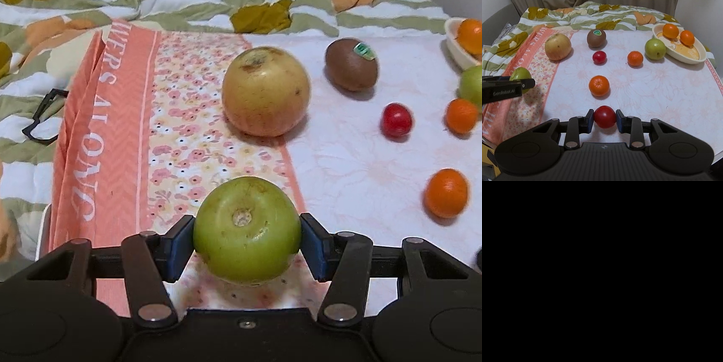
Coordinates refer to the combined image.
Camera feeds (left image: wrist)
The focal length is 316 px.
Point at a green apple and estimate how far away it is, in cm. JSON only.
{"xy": [246, 229], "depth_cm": 12.4}
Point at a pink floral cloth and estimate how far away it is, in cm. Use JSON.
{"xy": [172, 126], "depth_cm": 26.1}
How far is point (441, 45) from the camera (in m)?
0.380
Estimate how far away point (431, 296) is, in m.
0.061
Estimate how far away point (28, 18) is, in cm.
68.8
